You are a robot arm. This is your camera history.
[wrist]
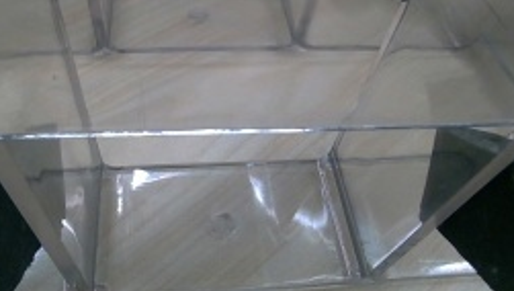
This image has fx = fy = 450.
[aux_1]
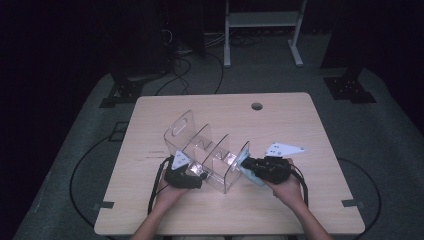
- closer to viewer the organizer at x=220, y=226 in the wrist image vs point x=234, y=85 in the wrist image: organizer at x=220, y=226 in the wrist image
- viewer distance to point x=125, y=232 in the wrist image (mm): 129
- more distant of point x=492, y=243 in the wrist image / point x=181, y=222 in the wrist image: point x=181, y=222 in the wrist image
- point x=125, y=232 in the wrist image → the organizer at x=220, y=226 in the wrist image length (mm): 28
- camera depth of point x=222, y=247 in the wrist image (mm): 132
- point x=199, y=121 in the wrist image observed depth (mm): 166
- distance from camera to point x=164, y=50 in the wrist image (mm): 183
